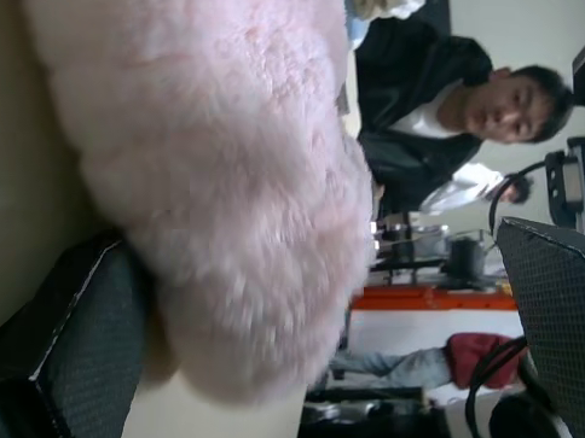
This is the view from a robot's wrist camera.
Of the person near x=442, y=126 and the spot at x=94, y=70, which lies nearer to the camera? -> the spot at x=94, y=70
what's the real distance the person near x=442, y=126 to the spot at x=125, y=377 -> 101.4 cm
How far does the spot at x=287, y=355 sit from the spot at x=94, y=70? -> 6.0 cm
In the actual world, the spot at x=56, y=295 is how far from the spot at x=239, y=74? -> 4.1 cm
